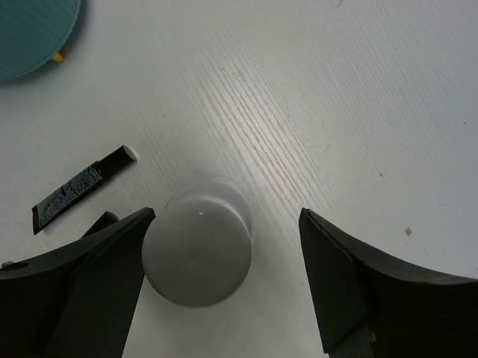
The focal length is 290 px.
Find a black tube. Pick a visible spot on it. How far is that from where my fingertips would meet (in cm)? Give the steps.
Where the fingertips would meet: pixel (226, 216), depth ≈ 14.9 cm
Black tube: pixel (103, 169), depth ≈ 23.0 cm
Ahead = object depth − fingertip depth = 23.0 − 14.9 = 8.1 cm
Right of the fingertips ≈ -10.1 cm
Down from the fingertips ≈ -2.7 cm
Distance = √(ahead² + right² + down²) = √(8.1² + (-10.1)² + (-2.7)²) = 13.2 cm
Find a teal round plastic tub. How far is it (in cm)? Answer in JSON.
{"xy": [35, 26], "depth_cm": 19.5}
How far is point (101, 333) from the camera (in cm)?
9.1
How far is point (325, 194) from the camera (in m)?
0.250
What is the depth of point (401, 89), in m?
0.248
